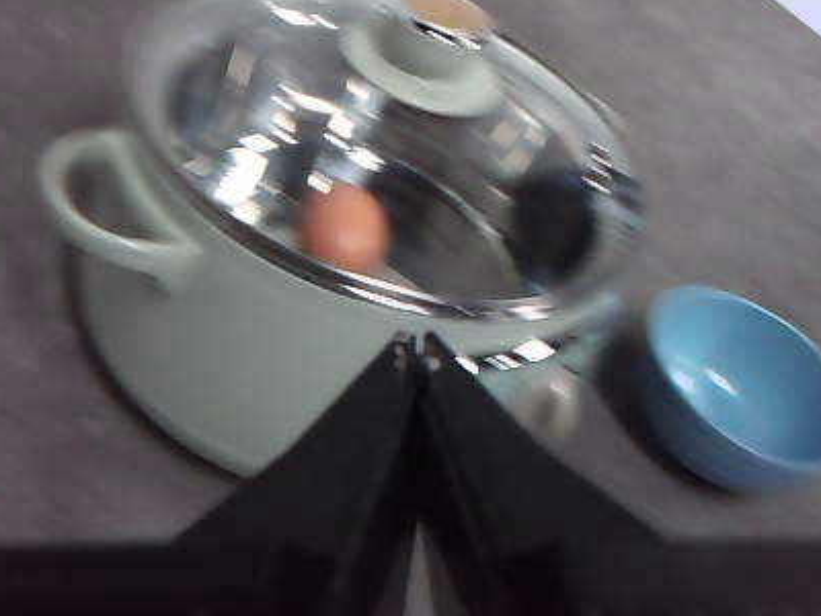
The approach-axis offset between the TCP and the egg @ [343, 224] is 27.9 cm.
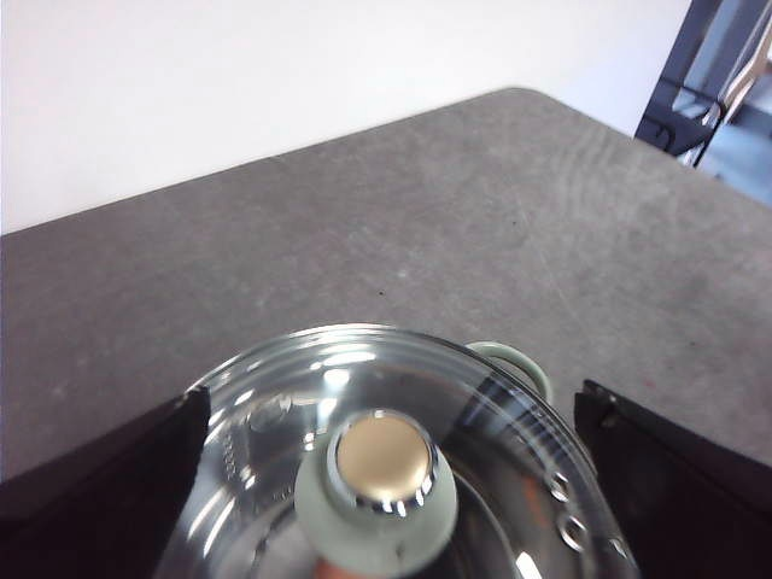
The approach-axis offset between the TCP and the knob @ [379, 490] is 6.1 cm.
